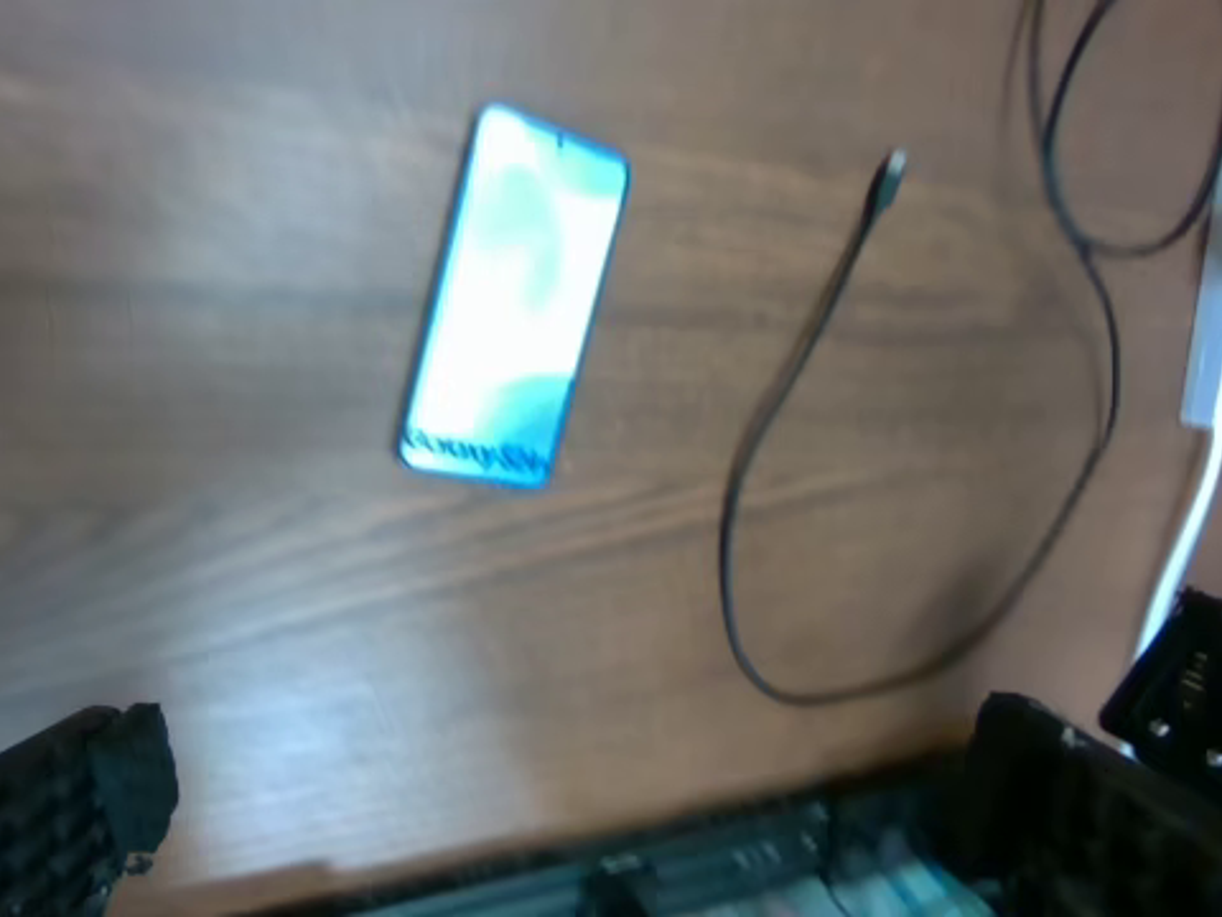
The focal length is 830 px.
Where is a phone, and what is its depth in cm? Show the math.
Position in the image: (543, 179)
Edge pixels: (471, 477), (558, 129)
Size in pixels = √((558 - 471)² + (477 - 129)²) = 359 px
Physical size ≈ 15.5 cm
Depth = focal length · physical size / size in pixels = 830 · 15.5 / 359 = 35.8 cm
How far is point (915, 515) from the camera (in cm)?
51.0
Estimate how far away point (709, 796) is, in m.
0.498
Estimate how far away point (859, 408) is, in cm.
46.7
